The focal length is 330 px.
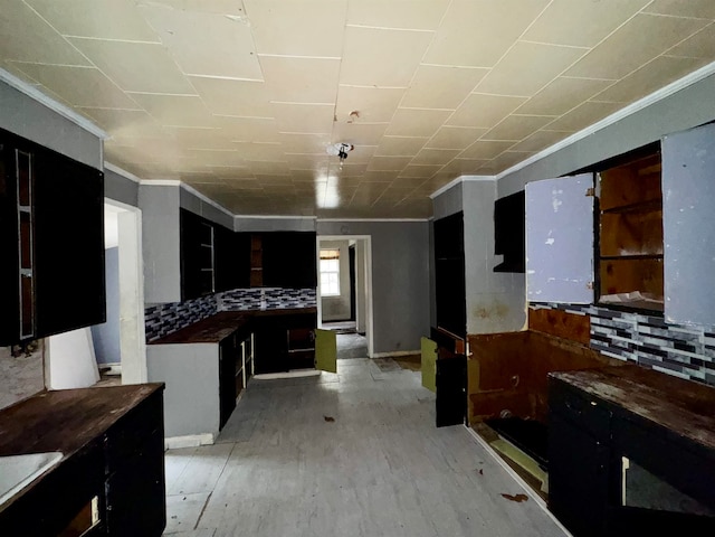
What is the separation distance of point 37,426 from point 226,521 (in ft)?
4.02

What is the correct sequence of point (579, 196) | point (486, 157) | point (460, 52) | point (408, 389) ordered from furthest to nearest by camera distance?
point (408, 389), point (486, 157), point (579, 196), point (460, 52)

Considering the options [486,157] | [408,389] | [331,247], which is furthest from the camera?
[331,247]

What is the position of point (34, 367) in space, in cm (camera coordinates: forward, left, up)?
(185, 183, -56)

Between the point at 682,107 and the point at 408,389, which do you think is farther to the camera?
the point at 408,389

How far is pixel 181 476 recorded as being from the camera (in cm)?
256

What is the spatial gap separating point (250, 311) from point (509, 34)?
4.74 m

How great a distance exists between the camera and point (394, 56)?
4.41 ft

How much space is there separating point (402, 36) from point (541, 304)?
8.81 feet

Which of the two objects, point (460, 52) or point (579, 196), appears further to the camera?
point (579, 196)

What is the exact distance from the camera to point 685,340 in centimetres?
182

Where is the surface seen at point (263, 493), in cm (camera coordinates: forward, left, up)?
(233, 67, -160)

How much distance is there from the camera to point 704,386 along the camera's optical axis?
171 cm

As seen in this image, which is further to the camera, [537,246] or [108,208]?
[108,208]

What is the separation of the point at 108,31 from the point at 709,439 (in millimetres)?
2672

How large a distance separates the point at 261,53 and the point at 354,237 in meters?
4.66

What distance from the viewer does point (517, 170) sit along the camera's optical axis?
9.81 ft

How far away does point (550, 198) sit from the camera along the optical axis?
2275 millimetres

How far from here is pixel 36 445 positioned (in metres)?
1.35

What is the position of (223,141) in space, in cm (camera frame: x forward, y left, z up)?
(224, 91, 87)

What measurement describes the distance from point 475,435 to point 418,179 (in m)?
2.51

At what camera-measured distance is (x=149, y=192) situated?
3158 mm

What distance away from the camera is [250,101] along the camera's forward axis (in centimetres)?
170
